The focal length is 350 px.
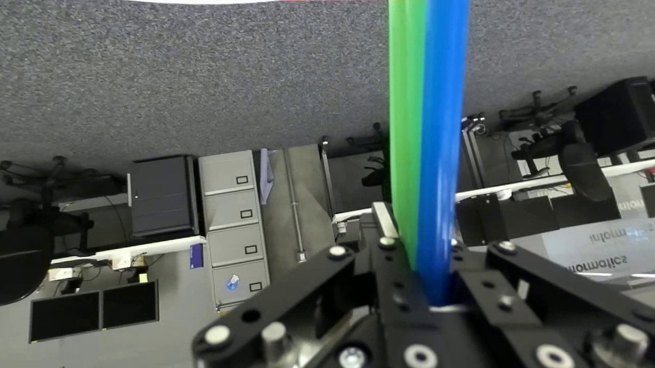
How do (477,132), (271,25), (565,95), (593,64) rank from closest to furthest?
(271,25) → (593,64) → (565,95) → (477,132)

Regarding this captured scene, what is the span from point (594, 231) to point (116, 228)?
4.78 m

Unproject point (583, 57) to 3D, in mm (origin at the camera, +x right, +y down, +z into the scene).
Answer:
(1828, -883, 2452)

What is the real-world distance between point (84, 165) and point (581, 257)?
4.52 metres

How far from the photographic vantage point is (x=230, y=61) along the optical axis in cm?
181.9

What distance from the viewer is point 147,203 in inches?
113.03

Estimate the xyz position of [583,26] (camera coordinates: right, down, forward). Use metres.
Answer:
(1.534, -0.924, 2.058)

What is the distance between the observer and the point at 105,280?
3.38 metres

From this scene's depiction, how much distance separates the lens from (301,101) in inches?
95.24

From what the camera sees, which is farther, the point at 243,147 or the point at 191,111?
the point at 243,147

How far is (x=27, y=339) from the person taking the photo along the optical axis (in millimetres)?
3232

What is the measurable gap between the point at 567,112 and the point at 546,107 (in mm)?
473

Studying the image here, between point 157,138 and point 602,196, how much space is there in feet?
12.04

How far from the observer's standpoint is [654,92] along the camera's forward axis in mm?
3110

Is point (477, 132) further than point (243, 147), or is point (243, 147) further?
point (477, 132)

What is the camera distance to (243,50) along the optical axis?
1.75 metres

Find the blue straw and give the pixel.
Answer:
(442, 128)

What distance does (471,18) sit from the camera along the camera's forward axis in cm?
181.3
